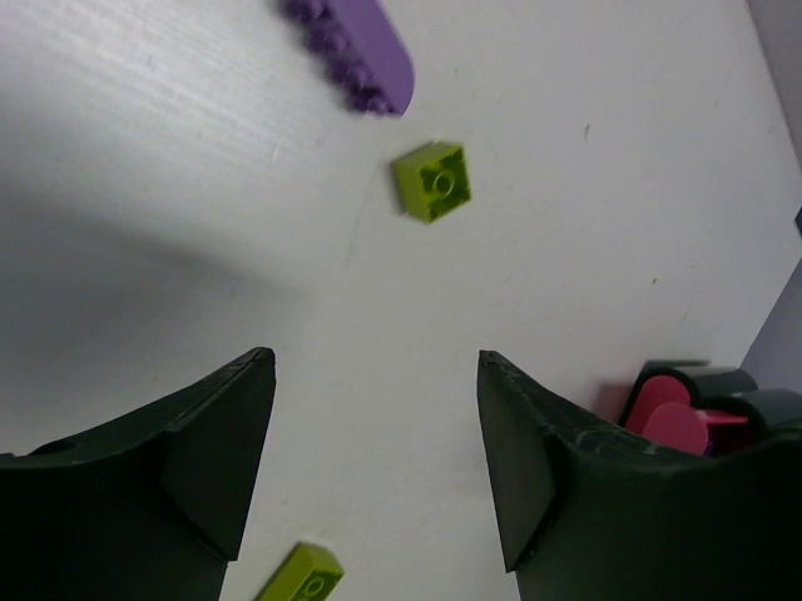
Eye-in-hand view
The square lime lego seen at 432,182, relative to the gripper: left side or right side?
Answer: Right.
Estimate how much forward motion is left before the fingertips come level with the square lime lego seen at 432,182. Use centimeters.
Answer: Roughly 12.6cm.
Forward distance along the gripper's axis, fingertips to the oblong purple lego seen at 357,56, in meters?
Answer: Roughly 0.122m.
